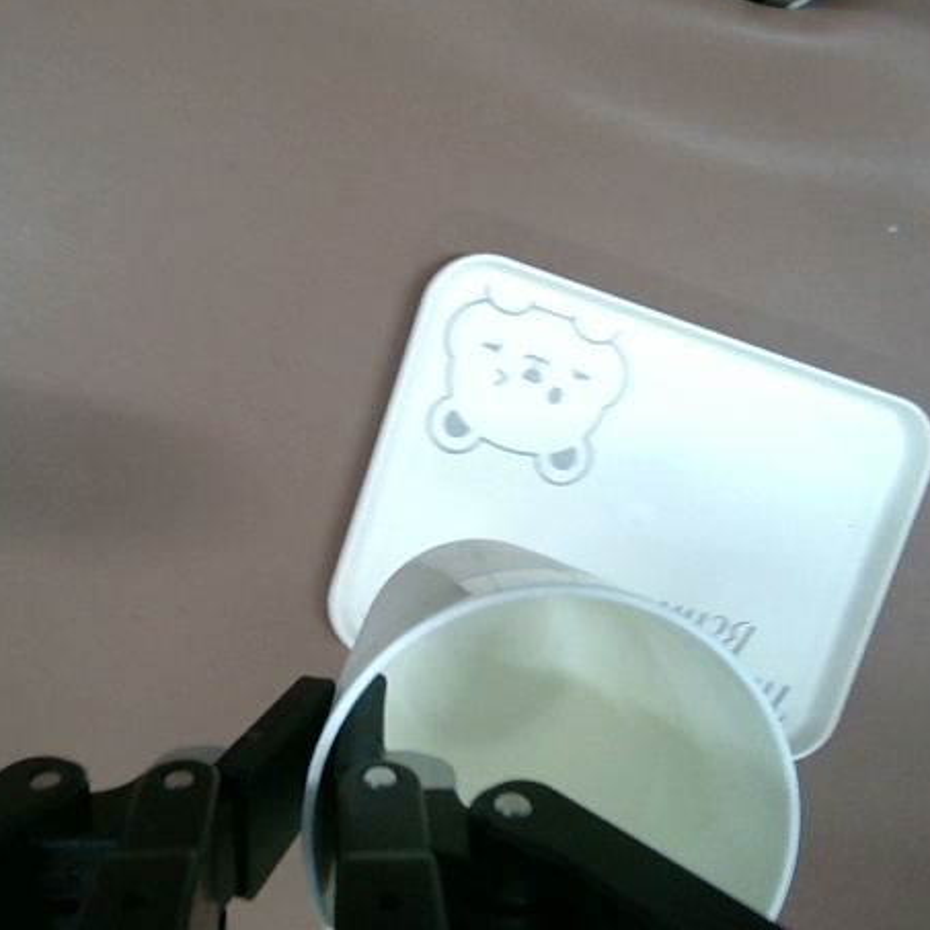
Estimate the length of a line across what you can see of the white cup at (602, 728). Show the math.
Physical size ≈ 8.0 cm
Edge pixels: (320, 735), (778, 725)
Apparent size = √((778 − 320)² + (735 − 725)²) = 458 px
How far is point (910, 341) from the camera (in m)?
0.451
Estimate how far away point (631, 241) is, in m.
0.424
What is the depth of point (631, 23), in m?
0.411
